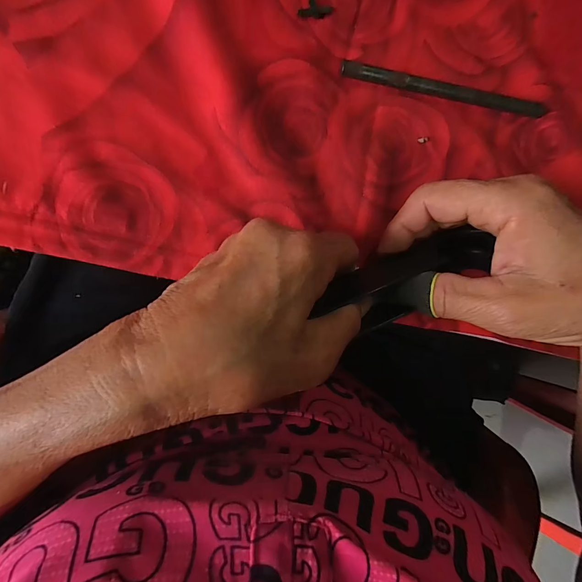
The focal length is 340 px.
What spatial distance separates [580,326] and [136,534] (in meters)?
0.20

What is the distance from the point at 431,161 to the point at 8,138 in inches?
9.99

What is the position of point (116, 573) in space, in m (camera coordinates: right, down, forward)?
(-0.061, 0.099, 0.118)

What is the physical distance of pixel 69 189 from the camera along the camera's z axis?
0.20 metres

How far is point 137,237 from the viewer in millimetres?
200

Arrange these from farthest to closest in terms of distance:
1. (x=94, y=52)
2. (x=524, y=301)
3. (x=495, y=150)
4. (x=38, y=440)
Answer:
1. (x=495, y=150)
2. (x=94, y=52)
3. (x=524, y=301)
4. (x=38, y=440)

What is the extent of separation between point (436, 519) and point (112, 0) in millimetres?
329

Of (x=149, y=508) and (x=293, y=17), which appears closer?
(x=149, y=508)

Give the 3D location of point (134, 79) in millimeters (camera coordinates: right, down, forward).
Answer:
(-92, -124, 199)

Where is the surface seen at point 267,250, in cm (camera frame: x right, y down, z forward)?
(-1.0, -1.8, 14.8)

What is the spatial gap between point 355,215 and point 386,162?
3.9 cm

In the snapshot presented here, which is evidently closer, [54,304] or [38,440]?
[38,440]

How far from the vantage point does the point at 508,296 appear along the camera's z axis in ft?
0.50

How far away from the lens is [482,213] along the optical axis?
0.16m

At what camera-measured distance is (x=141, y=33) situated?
198mm

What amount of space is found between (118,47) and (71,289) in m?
0.16

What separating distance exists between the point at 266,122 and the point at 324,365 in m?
0.15

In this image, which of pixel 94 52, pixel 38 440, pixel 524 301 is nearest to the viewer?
pixel 38 440

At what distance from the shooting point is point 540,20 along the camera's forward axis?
9.00 inches

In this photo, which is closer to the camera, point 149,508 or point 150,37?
point 149,508

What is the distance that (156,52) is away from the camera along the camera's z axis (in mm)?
199

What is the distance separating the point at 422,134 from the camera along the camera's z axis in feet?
0.73

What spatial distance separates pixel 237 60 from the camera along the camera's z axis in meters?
0.20
